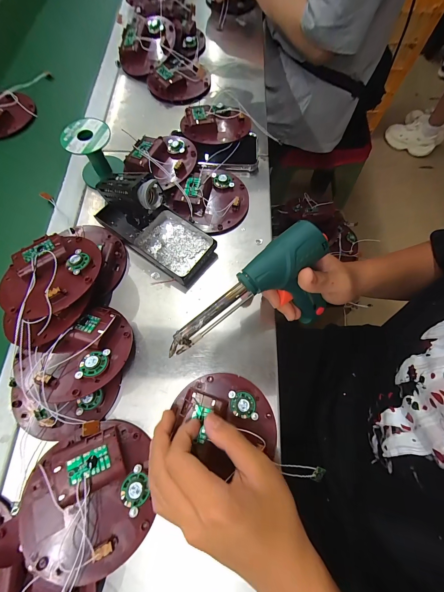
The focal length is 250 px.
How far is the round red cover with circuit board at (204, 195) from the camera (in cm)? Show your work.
Endpoints: (187, 177), (237, 226)
True size ~ 10.7 cm
Size in the image = sqrt((237 - 187)**2 + (226 - 177)**2) = 70 px
Depth = focal length * true size / size in the image = 250 * 10.7 / 70 = 38.2 cm
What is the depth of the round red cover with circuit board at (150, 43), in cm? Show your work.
Endpoints: (137, 14), (137, 78)
True size ~ 12.7 cm
Size in the image = 78 - 14 = 64 px
Depth = focal length * true size / size in the image = 250 * 12.7 / 64 = 49.6 cm
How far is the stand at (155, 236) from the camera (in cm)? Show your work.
Endpoints: (101, 180), (208, 263)
True size ~ 17.0 cm
Size in the image = sqrt((208 - 101)**2 + (263 - 180)**2) = 135 px
Depth = focal length * true size / size in the image = 250 * 17.0 / 135 = 31.5 cm
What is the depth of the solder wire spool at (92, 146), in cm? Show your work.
Endpoints: (74, 121), (108, 178)
True size ~ 10.2 cm
Size in the image = sqrt((108 - 74)**2 + (178 - 121)**2) = 66 px
Depth = focal length * true size / size in the image = 250 * 10.2 / 66 = 38.6 cm
